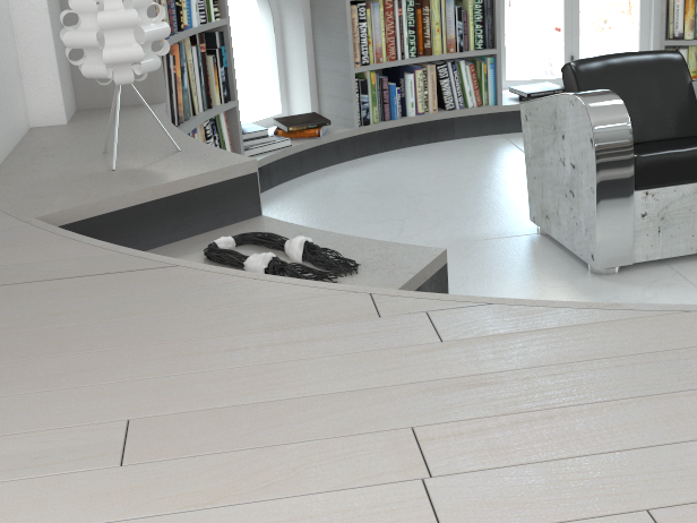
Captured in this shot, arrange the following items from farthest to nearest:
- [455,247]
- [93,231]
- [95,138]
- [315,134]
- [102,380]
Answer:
[315,134]
[455,247]
[95,138]
[93,231]
[102,380]

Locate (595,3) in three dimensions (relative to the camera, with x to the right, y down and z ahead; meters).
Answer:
(7.66, -7.97, 30.70)

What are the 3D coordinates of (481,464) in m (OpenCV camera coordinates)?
(0.17, 0.26, 1.31)

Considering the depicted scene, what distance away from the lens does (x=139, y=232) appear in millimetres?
2736

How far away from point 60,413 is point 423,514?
0.62 meters

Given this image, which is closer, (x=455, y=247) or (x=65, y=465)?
(x=65, y=465)

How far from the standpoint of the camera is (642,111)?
4.05 meters

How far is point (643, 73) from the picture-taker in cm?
409

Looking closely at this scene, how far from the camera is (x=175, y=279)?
2.04 m

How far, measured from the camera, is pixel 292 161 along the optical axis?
17.4ft

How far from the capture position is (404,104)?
19.0ft

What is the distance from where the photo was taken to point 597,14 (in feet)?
101

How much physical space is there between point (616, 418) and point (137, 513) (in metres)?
0.65

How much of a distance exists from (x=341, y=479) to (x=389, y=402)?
0.21m

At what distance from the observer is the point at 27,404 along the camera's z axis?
61.5 inches

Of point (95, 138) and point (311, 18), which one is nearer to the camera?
point (95, 138)

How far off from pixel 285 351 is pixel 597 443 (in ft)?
1.84

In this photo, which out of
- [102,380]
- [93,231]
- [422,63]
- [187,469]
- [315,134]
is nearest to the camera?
[187,469]

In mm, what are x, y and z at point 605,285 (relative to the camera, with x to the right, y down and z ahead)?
(938, 88, 3644)

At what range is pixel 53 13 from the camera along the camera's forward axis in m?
3.60

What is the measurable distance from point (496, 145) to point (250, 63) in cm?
2168

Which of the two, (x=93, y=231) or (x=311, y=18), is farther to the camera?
(x=311, y=18)

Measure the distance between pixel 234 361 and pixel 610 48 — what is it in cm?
3146
